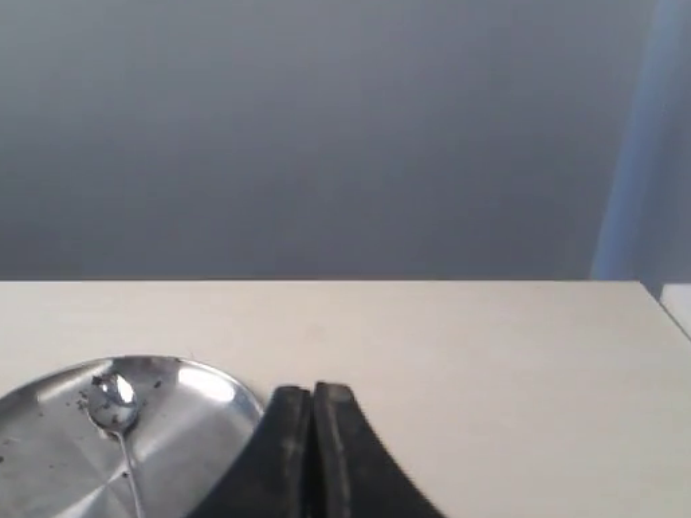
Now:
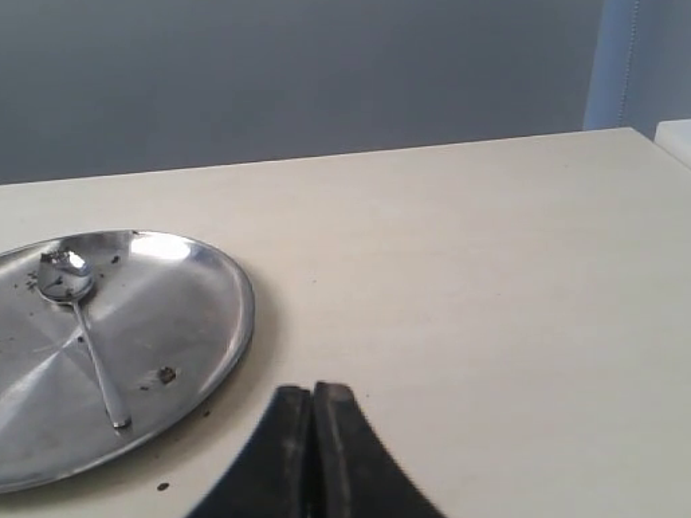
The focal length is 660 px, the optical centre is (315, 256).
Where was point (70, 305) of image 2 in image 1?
[116, 435]
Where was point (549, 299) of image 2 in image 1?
[550, 484]
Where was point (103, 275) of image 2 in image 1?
[146, 402]
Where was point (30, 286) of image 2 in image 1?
[80, 406]
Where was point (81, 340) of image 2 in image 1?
[125, 476]
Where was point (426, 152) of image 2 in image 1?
[448, 290]
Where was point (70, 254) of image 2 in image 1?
[118, 378]
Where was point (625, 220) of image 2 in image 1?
[627, 398]
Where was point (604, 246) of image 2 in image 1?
[605, 427]
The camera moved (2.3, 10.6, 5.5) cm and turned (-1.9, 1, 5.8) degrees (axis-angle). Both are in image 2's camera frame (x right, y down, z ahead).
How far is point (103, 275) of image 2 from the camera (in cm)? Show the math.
In image 1: (146, 402)
Lens distortion: small
Without the rotation = (146, 402) rotated by (1.9, -1, -5.8) degrees = (149, 397)
Shift in y = 397 - 275 = 122 px
Pixels from centre = 397 - 256 = 141 px
Depth = (focal length * move down - pixels from centre * move ahead) / shift = (660 * 10.6 - 141 * 5.5) / 122 = (6996 - 775.5) / 122 = 6220.5 / 122 = 51.0 cm
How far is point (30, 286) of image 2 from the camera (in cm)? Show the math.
In image 1: (80, 406)
Lens distortion: small
Without the rotation = (80, 406) rotated by (1.9, -1, -5.8) degrees = (84, 407)
Shift in y = 407 - 286 = 121 px
Pixels from centre = 407 - 256 = 151 px
Depth = (focal length * move down - pixels from centre * move ahead) / shift = (660 * 10.6 - 151 * 5.5) / 121 = (6996 - 830.5) / 121 = 6165.5 / 121 = 51.0 cm
